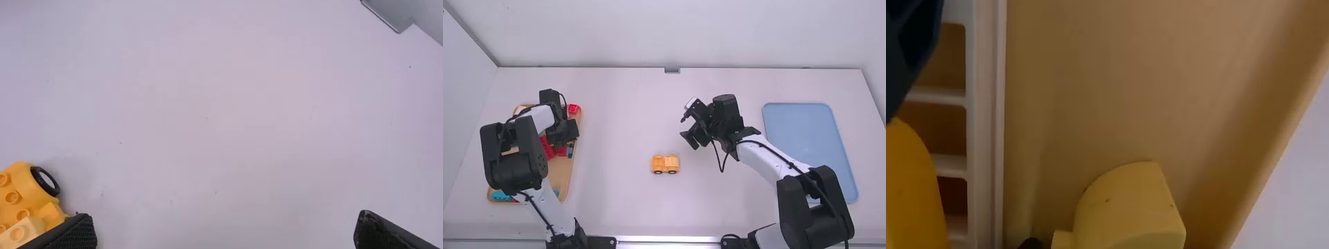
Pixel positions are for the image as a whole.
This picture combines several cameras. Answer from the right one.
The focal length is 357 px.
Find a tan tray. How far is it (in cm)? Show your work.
Location: (1129, 14)
Edge pixels: (1007, 88), (1313, 94)
Size in the image = sqrt((1313 - 1007)**2 + (94 - 88)**2) = 306 px
Physical size ~ 7.2 cm
Distance from the camera = focal length * physical size / size in the image = 357 * 7.2 / 306 = 8.4 cm
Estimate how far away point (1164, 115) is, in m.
0.086
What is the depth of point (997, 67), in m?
0.079
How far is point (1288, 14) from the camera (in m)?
0.078
